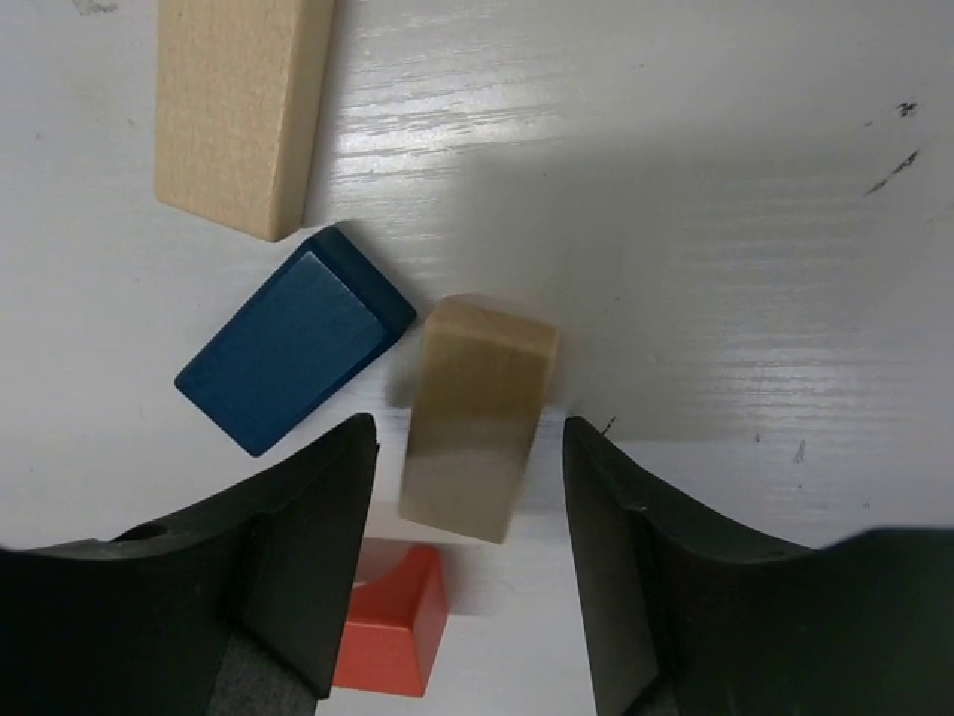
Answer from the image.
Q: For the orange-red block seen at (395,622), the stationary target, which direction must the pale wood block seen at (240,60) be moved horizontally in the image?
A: right
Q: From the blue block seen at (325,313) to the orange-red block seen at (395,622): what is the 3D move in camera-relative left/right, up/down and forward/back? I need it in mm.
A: right by 13 / down by 80 / forward by 20
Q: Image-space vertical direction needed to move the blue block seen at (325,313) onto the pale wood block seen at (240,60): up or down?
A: up
